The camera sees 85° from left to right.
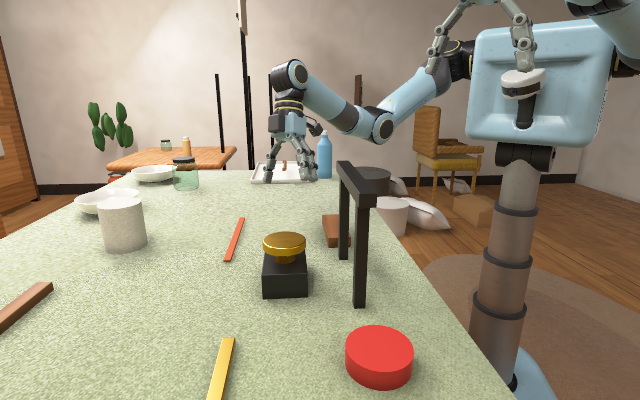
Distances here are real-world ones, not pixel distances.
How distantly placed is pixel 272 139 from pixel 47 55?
9.355 ft

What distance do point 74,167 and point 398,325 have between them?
16.129 feet

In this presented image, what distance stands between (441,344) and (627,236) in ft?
11.938

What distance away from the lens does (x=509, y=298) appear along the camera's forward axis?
1098 mm

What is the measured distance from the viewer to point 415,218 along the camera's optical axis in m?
3.245

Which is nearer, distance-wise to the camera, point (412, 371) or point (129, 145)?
point (412, 371)

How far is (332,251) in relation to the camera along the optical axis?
35.22 inches

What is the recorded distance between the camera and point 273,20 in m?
4.027

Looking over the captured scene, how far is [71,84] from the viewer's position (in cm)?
403.9

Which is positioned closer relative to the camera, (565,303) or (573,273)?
(565,303)

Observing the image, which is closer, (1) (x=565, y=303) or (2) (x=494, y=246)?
(2) (x=494, y=246)

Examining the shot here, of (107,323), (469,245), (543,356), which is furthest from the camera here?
(469,245)

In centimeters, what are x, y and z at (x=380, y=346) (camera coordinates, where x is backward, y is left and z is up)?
(-51.5, -8.9, -21.6)

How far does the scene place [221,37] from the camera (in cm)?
403.1

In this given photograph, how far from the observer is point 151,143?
4.310 m

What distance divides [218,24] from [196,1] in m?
0.319

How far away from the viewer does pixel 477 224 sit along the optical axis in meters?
3.321

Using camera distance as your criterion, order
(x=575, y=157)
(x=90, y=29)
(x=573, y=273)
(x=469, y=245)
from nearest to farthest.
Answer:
1. (x=573, y=273)
2. (x=469, y=245)
3. (x=90, y=29)
4. (x=575, y=157)

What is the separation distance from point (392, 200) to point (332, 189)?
74.15 inches

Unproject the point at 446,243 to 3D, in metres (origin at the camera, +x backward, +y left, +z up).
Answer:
(-2.992, -1.085, -0.373)

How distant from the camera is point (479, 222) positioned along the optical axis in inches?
130.52

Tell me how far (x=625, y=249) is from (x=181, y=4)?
16.182 feet

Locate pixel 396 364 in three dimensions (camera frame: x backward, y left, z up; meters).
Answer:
(-0.481, -0.105, -0.227)
